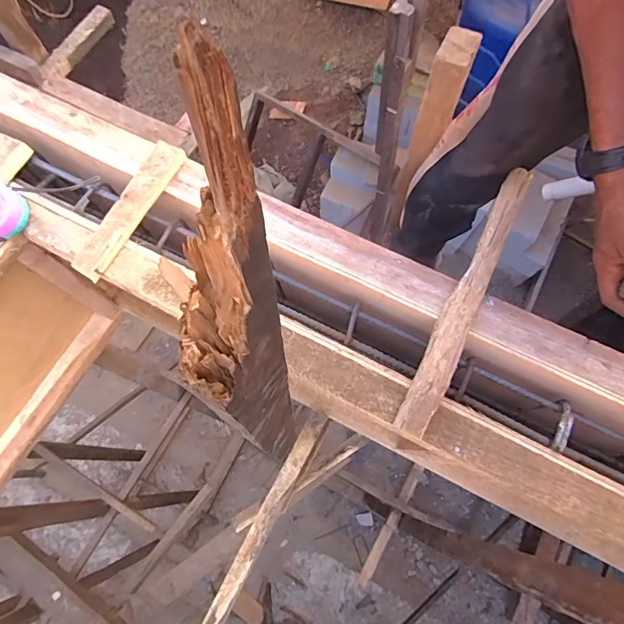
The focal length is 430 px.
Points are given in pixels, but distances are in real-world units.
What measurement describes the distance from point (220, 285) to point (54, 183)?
75.1 cm

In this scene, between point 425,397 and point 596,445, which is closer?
point 425,397

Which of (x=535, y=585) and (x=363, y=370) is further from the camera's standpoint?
(x=535, y=585)

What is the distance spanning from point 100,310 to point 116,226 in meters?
0.40

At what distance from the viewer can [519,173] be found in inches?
25.73

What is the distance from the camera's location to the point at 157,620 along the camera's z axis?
1.65 metres

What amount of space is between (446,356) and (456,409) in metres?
0.07

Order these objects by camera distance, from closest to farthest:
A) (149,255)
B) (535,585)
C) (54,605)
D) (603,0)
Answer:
(603,0) → (149,255) → (535,585) → (54,605)

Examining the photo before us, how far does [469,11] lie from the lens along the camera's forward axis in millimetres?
2327

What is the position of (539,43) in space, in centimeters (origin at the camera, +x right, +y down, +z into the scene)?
(27.1, -32.0, 51.5)

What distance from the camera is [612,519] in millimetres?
526

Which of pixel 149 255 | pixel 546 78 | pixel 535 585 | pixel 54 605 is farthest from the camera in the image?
pixel 54 605

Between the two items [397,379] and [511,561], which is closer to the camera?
[397,379]

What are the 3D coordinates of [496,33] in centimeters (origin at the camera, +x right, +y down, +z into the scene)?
(100.0, -150.8, 233.9)

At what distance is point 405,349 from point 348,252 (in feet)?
0.80

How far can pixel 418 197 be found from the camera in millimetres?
825

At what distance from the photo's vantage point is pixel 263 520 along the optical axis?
837 millimetres

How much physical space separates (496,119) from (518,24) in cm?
229.6

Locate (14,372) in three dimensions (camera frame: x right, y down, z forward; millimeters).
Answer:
(-602, 123, 875)

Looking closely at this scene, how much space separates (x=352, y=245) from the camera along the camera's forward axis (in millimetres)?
647

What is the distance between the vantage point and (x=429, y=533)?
1327mm

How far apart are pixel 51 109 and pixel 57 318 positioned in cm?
41.7

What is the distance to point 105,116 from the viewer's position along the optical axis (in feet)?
3.94
